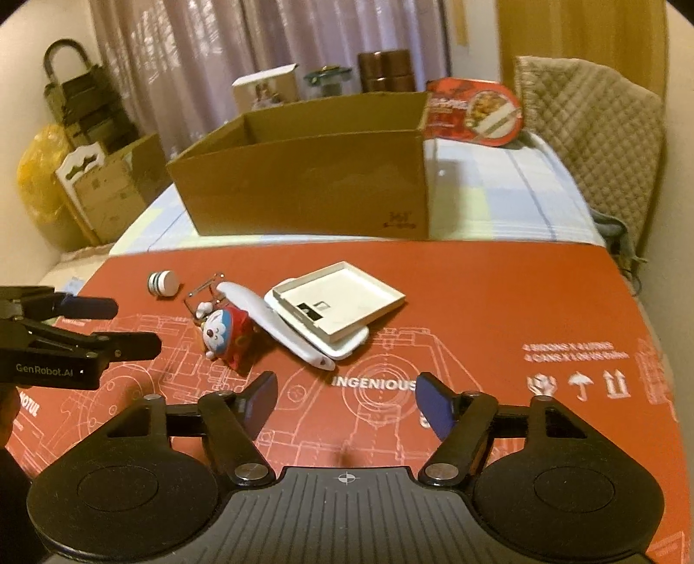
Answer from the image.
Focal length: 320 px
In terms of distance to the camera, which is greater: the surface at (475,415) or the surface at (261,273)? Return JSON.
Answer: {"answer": "surface at (261,273)"}
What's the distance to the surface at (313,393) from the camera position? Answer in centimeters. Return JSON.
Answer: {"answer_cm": 24.6}
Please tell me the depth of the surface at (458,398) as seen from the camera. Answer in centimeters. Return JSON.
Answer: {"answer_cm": 9.7}
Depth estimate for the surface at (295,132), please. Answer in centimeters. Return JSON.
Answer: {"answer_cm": 50.4}
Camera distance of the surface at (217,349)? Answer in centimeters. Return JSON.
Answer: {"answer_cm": 25.4}
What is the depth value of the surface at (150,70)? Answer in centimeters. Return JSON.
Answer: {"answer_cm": 122.2}
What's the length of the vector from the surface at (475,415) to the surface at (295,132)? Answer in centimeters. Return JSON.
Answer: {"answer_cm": 54.6}
